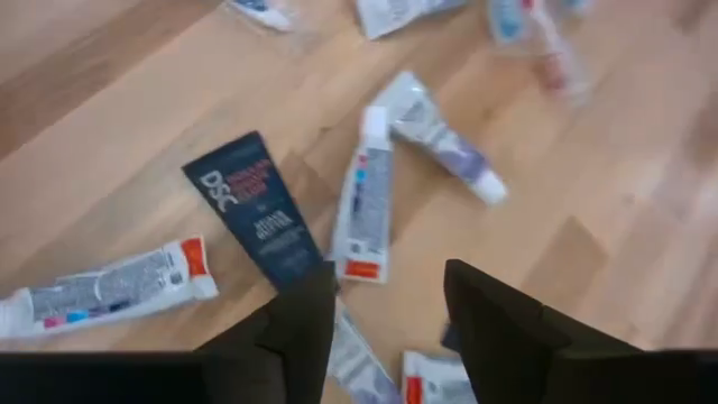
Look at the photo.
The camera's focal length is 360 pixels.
- If I'm looking through this camera, how far away is the surface at (419,363)?
- 218 mm from the camera.
- Camera-to-black flat tube at pixel (257,210) range?
- The camera is 195 mm from the black flat tube at pixel (257,210).
- How far is the surface at (17,108) from me, looking through this camera?
- I'd estimate 182 mm.
- 100 mm — is the surface at (252,40) closer than that to the camera? Yes or no?
- No
- How do the surface at (507,43) and the surface at (377,240) compare, which is closer to the camera?
- The surface at (377,240), by the look of it.
- What's the 3D distance the black flat tube at pixel (257,210) to the surface at (182,79)?
- Straight line: 89 mm.
- What is the depth value of the surface at (46,340)?
- It's about 172 mm away.
- Report the depth value at the surface at (182,79).
- Roughly 206 mm from the viewpoint.
